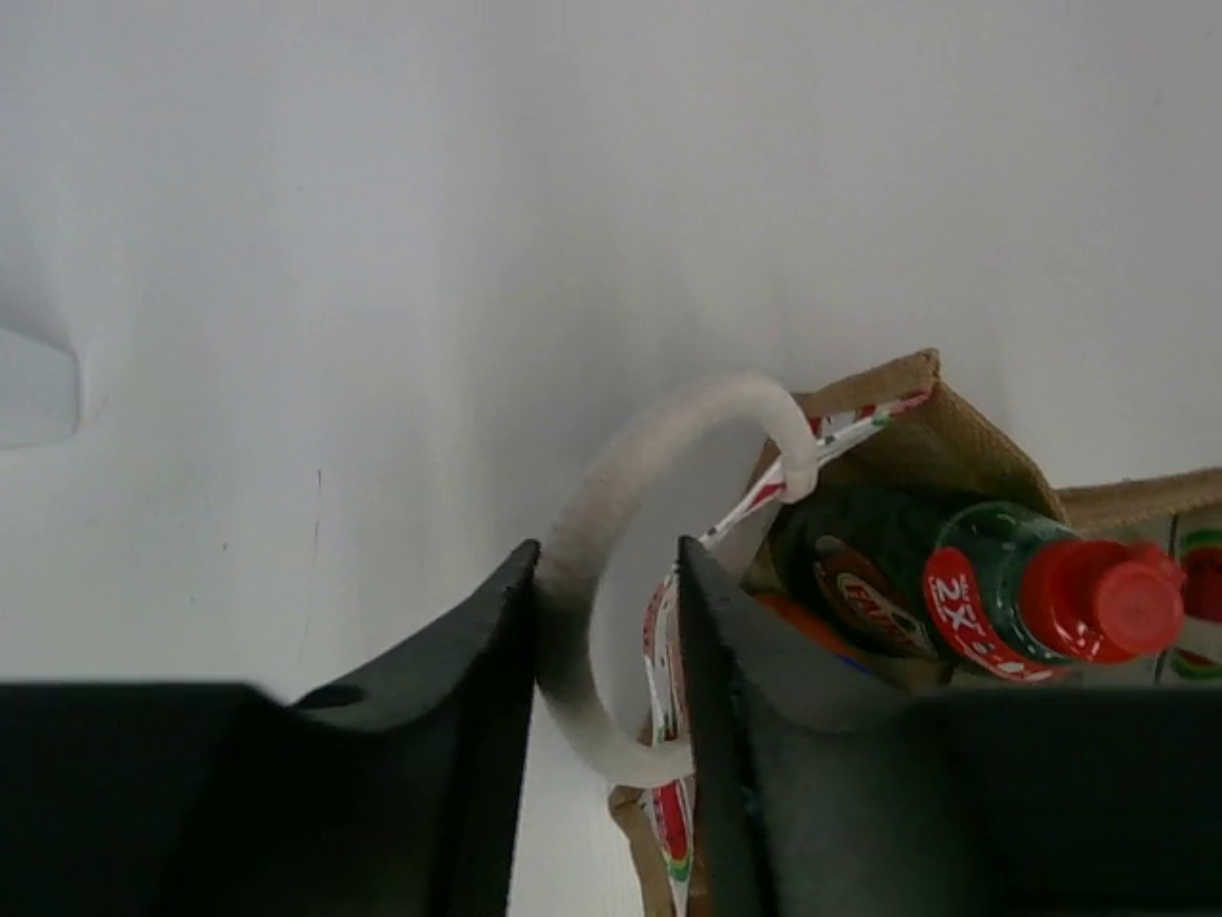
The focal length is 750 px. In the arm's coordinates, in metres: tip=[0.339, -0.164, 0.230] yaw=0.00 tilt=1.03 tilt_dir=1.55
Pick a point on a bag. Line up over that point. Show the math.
Bag: at (888, 425)
Spot straight below the gripper: (608, 553)
Gap right in the picture ≈ 0.100 m
Gap up in the picture ≈ 0.046 m
Picture right, in the arm's axes = (cos(yaw), sin(yaw)) = (cos(0.00), sin(0.00)) = (1.000, 0.000)
Picture up, in the arm's axes = (-sin(yaw), cos(yaw)) = (0.000, 1.000)
Move = gap right × picture right + gap up × picture up = 0.100 × (1.000, 0.000) + 0.046 × (0.000, 1.000) = (0.100, 0.046) m
Goal = tip + move = (0.339, -0.164) + (0.100, 0.046) = (0.439, -0.118) m
Length of the move = √(0.100² + 0.046²) = 0.110 m
Lined up already (within 0.02 m)? 0.110 ≥ 0.02, so no
